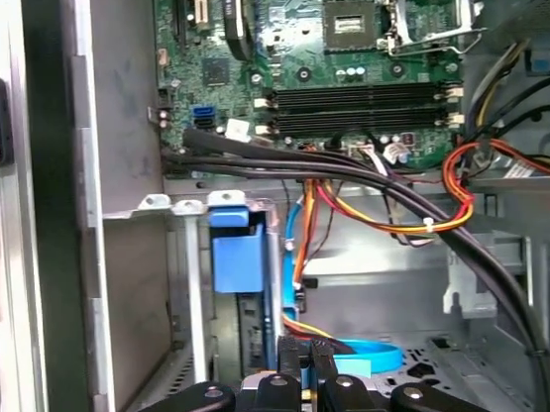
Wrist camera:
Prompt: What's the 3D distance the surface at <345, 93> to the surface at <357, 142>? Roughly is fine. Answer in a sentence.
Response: The straight-line distance between the surface at <345, 93> and the surface at <357, 142> is 4 cm.

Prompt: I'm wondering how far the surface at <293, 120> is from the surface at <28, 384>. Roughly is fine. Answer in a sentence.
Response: Measured point to point, the surface at <28, 384> and the surface at <293, 120> are 34 cm apart.

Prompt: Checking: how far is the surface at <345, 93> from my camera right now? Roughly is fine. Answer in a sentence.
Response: From where the picture was taken, the surface at <345, 93> is about 31 cm away.

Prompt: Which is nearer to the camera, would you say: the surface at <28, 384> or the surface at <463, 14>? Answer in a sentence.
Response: Between the surface at <28, 384> and the surface at <463, 14>, the one more in the foreground is the surface at <463, 14>.

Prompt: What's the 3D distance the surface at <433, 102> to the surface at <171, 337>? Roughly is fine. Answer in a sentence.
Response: The distance of the surface at <433, 102> from the surface at <171, 337> is about 29 cm.

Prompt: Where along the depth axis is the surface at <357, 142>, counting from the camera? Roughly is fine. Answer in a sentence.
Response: The camera sees the surface at <357, 142> at a depth of 30 cm.

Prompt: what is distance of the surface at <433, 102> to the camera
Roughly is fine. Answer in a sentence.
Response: The surface at <433, 102> appears at a camera distance of 31 cm.

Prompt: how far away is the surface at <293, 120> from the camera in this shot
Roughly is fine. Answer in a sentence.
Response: Relative to the camera, the surface at <293, 120> sits at a depth of 31 cm.

